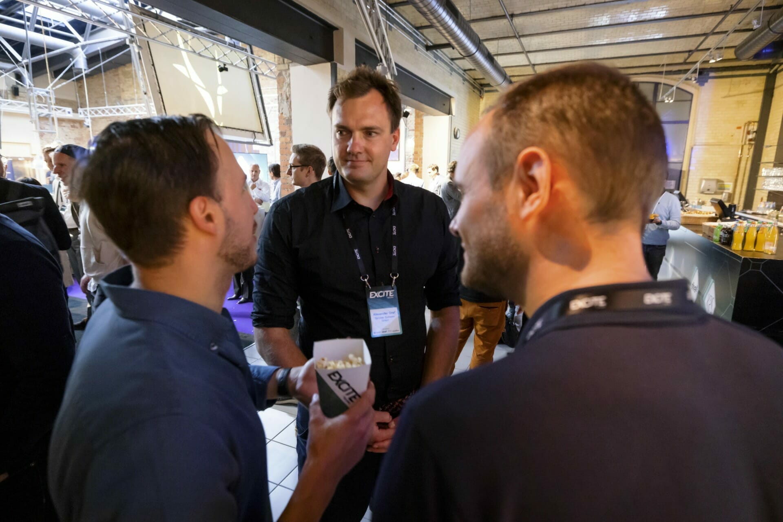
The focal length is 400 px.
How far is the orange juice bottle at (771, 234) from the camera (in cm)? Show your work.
Edge pixels: (774, 218), (769, 254)
Actual size ≈ 32.0 cm
Apparent size = √((774 - 769)² + (254 - 218)²) = 36 px
Distance from the camera = focal length × actual size / apparent size = 400 × 32.0 / 36 = 355.6 cm
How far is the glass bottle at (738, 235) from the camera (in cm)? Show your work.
Edge pixels: (741, 220), (736, 250)
Actual size ≈ 29.7 cm
Apparent size = √((741 - 736)² + (250 - 220)²) = 30 px
Distance from the camera = focal length × actual size / apparent size = 400 × 29.7 / 30 = 396.0 cm
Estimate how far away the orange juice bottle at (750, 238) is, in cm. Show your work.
Edge pixels: (753, 221), (748, 251)
Actual size ≈ 28.6 cm
Apparent size = √((753 - 748)² + (251 - 221)²) = 30 px
Distance from the camera = focal length × actual size / apparent size = 400 × 28.6 / 30 = 381.3 cm
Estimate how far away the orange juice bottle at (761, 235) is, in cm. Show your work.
Edge pixels: (763, 222), (758, 251)
Actual size ≈ 27.3 cm
Apparent size = √((763 - 758)² + (251 - 222)²) = 29 px
Distance from the camera = focal length × actual size / apparent size = 400 × 27.3 / 29 = 376.6 cm
